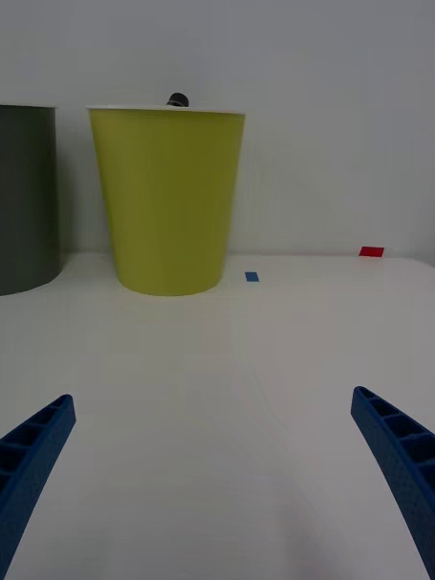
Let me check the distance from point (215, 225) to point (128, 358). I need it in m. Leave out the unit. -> 0.211
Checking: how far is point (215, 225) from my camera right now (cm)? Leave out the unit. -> 49.0
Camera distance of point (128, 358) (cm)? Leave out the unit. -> 37.1
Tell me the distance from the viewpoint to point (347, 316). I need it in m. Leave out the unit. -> 0.475
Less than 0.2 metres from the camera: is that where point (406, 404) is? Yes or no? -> No.
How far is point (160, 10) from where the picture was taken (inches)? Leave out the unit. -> 20.1
